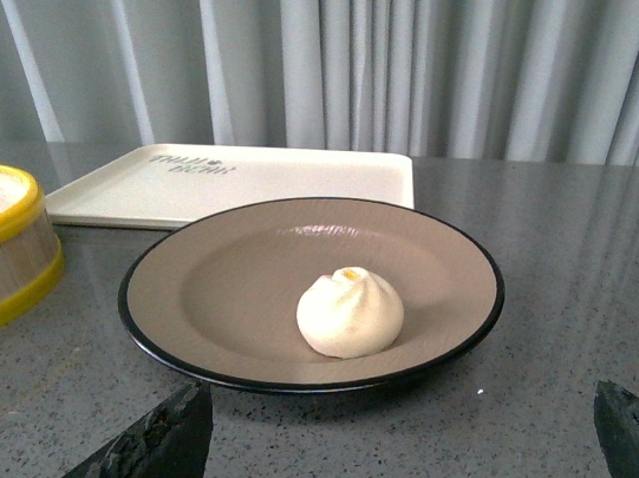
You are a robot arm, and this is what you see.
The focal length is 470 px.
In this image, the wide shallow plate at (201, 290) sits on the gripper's left.
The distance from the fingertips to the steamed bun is 13.7cm.
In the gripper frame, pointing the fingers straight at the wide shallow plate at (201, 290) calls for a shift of 10.8cm left and 8.3cm down.
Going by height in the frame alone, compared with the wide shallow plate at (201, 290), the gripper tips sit lower.
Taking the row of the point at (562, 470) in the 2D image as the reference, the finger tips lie above it.
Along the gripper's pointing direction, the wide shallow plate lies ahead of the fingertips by 18.5cm.
